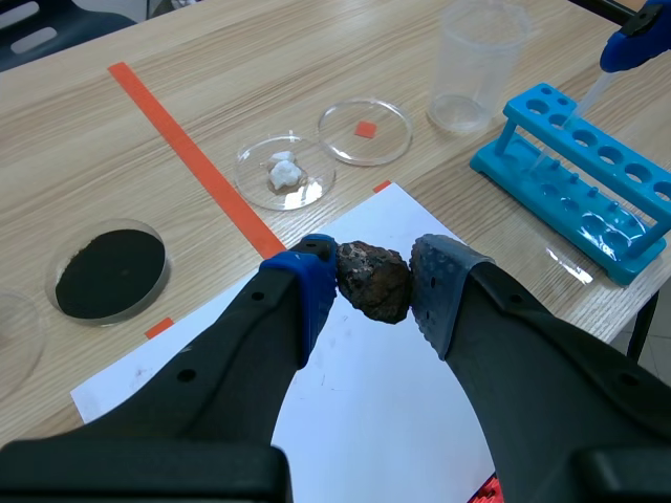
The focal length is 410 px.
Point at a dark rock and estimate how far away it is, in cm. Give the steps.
Location: (373, 275)
Edges: (374, 246), (374, 320)
Size in pixels = 320 - 246 = 74 px
Actual size ≈ 2.6 cm
Distance from the camera = focal length * actual size / size in pixels = 410 * 2.6 / 74 = 14.4 cm
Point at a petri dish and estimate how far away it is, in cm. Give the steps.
Location: (364, 131)
Edges: (319, 132), (412, 132)
Size in pixels = 412 - 319 = 93 px
Actual size ≈ 9.4 cm
Distance from the camera = focal length * actual size / size in pixels = 410 * 9.4 / 93 = 41.4 cm
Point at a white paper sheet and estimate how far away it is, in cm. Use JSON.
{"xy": [379, 424], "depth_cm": 26.6}
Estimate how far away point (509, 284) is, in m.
0.106
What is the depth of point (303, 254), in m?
0.124
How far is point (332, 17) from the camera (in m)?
0.527
